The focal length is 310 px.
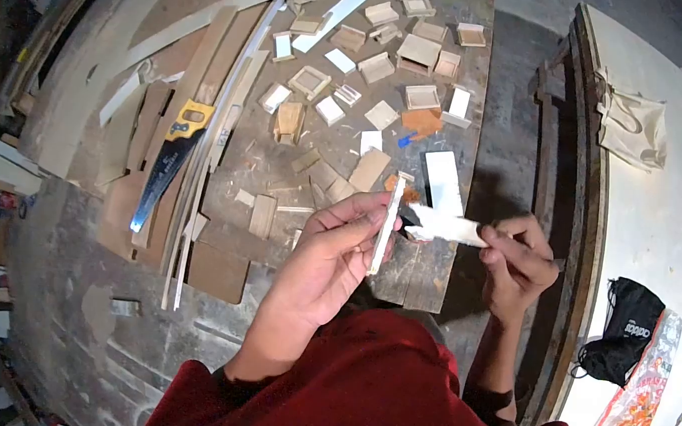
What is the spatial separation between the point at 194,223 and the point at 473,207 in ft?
3.889

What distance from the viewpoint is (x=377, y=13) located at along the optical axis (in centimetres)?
80.8

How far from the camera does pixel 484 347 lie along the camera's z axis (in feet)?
1.092

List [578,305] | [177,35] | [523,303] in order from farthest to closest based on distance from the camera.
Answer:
[177,35] → [578,305] → [523,303]

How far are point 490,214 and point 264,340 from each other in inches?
52.54

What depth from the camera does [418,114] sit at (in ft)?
2.483

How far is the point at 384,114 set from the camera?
0.765 m

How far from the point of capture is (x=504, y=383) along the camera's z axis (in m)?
0.313

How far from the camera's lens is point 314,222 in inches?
11.30

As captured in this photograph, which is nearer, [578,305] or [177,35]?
[578,305]

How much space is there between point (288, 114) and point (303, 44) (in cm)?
25.3

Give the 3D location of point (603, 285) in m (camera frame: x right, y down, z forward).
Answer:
(0.747, 0.211, 0.631)

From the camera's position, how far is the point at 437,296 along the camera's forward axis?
686 millimetres

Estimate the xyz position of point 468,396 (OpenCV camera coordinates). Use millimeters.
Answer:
(179, 268, 363)

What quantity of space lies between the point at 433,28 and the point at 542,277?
83.2 centimetres

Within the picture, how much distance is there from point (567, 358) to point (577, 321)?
0.115 m

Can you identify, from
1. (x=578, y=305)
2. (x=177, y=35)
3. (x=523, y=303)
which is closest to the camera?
(x=523, y=303)

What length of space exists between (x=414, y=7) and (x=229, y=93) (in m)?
0.630

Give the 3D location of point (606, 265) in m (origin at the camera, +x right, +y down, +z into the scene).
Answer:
(0.759, 0.153, 0.637)

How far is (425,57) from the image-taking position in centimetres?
72.0

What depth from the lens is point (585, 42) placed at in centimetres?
80.3

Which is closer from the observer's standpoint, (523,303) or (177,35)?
(523,303)
